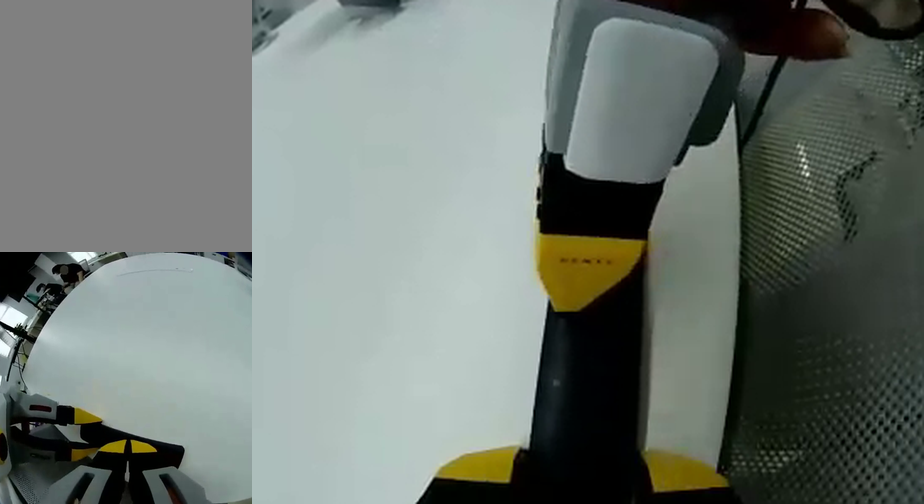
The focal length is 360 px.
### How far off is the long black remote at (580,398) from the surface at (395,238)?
Roughly 12.9 cm

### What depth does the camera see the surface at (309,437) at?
Roughly 11.6 cm

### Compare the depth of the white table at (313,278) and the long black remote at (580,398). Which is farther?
The white table

